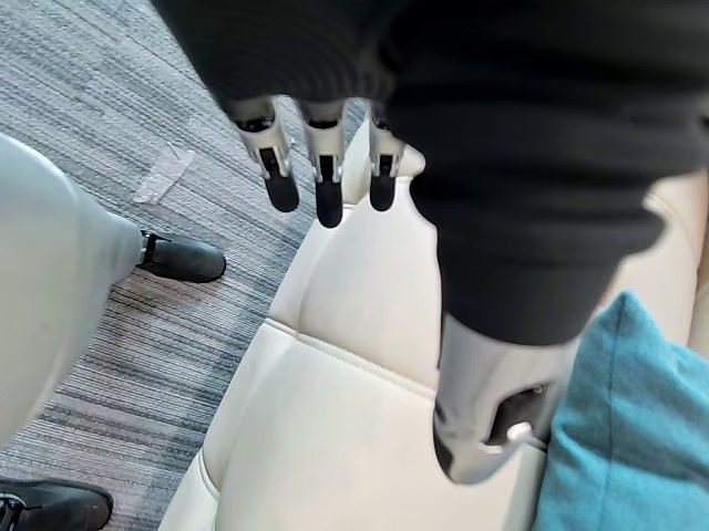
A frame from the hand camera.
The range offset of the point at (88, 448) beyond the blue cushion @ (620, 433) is 21 cm.
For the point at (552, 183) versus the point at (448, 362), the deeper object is the point at (448, 362).
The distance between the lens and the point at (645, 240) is 5 cm.
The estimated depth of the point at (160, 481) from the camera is 54 cm.
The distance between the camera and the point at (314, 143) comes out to 15 cm.
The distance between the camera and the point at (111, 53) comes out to 54 cm.
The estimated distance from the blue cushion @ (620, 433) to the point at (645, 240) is 33 cm.
